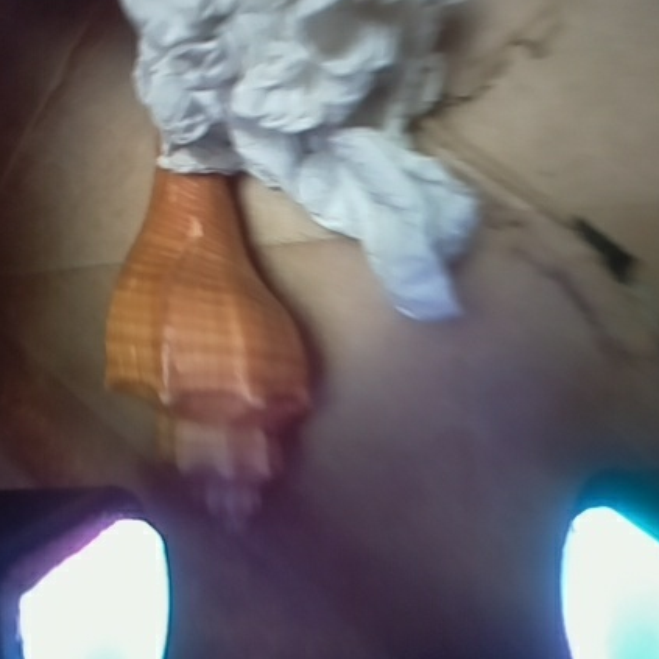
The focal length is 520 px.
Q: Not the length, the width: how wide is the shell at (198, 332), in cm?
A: 3.0 centimeters
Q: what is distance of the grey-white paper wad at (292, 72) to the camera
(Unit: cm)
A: 6.5 centimeters
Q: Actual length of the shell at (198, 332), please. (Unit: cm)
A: 4.7 centimeters
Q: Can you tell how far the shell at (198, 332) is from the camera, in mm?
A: 78 millimeters
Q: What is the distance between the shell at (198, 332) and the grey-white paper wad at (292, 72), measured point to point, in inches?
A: 1.5 inches
